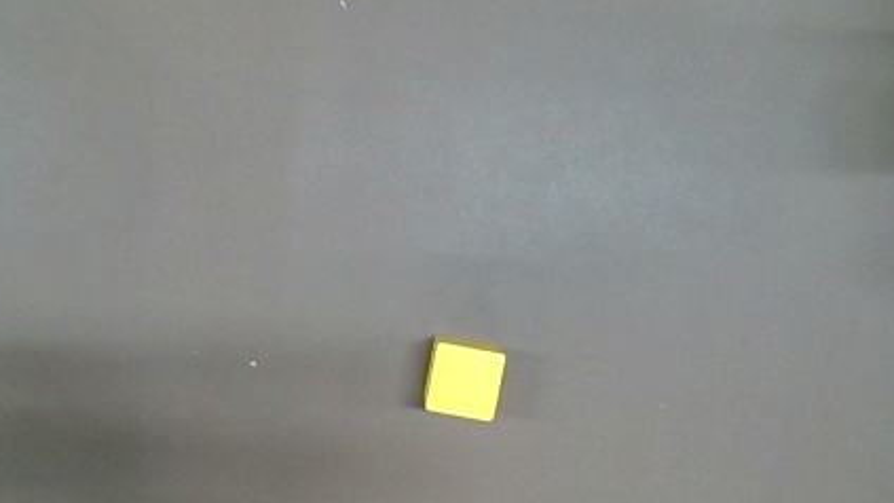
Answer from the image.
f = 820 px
Q: Could you tell me the width of the yellow block?
A: 2.0 inches
Q: What is the distance between the camera and the yellow block?
A: 22.6 inches
